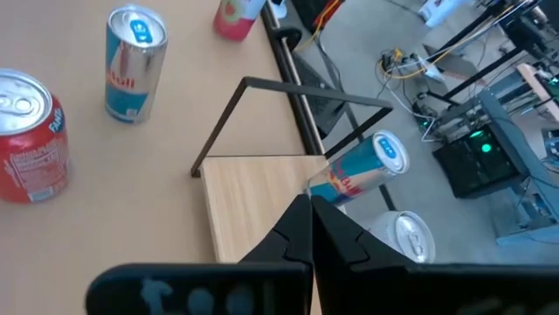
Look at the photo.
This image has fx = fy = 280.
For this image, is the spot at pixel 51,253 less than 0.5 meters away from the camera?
Yes

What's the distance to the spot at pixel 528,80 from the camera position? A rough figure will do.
About 2.1 meters.

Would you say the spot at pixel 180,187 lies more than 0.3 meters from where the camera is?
Yes

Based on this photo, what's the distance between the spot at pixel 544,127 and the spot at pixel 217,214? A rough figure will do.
It's about 2.8 meters.

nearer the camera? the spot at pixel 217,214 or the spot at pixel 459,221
The closer one is the spot at pixel 217,214.

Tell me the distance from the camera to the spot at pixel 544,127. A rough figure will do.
It's roughly 2.2 meters from the lens.

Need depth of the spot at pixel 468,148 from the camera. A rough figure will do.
Depth: 2.3 meters.

